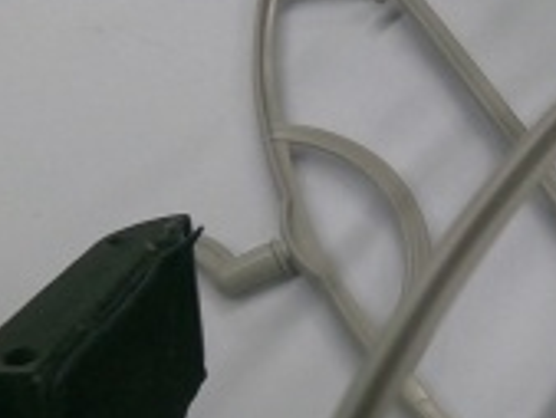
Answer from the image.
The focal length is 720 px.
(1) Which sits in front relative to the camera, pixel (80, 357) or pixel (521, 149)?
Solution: pixel (80, 357)
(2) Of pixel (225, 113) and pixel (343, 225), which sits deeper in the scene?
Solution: pixel (225, 113)
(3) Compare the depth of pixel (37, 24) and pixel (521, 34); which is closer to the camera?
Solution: pixel (521, 34)
